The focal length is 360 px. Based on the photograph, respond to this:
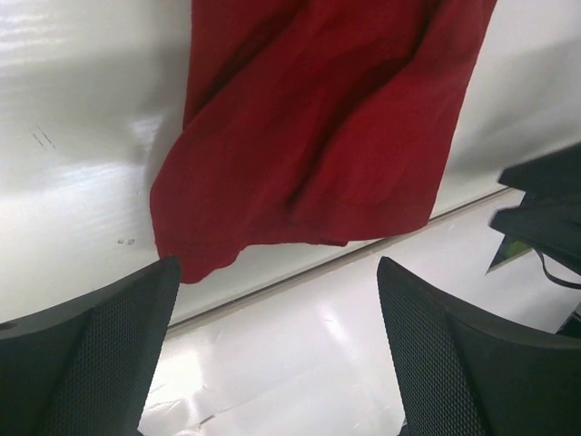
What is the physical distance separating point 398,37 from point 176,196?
0.139 m

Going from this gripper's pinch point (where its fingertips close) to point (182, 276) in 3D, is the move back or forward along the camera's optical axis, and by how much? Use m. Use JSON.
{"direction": "forward", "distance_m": 0.046}

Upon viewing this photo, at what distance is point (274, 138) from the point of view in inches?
7.37

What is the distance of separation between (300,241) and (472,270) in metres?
0.266

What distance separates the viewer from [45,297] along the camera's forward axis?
0.194 m

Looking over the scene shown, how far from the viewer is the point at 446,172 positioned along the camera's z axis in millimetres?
285

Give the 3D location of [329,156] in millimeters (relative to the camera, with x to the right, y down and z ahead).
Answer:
(22, -37, 203)

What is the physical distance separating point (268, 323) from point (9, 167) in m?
0.204

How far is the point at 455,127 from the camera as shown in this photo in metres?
0.240

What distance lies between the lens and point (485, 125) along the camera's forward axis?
0.898 ft

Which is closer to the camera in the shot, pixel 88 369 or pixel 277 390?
pixel 88 369

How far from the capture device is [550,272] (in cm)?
53.1

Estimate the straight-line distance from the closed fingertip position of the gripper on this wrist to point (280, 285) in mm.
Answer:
128

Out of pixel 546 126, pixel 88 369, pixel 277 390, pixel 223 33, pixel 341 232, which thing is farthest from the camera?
pixel 277 390

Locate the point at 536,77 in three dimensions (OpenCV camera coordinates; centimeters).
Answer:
(18.7, -10.9, 26.8)

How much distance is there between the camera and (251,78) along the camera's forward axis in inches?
6.37

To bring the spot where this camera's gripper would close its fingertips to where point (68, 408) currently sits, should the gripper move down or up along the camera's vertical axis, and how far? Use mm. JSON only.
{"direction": "down", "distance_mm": 24}

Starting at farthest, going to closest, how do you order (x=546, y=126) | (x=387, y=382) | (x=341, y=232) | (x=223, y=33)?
(x=387, y=382)
(x=546, y=126)
(x=341, y=232)
(x=223, y=33)

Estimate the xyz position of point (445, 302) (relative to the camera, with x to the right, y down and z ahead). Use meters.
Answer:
(0.041, 0.022, 0.094)

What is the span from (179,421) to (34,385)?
302 millimetres

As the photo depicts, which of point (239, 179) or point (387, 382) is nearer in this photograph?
point (239, 179)

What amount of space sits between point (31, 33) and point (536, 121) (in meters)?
0.349

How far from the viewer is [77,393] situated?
7.9 cm

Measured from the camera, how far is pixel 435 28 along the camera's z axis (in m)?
0.175

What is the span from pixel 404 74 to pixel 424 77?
0.011 m

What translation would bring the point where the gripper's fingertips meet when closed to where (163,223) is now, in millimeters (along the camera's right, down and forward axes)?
(-59, -15, 33)

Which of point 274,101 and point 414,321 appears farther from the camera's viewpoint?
point 274,101
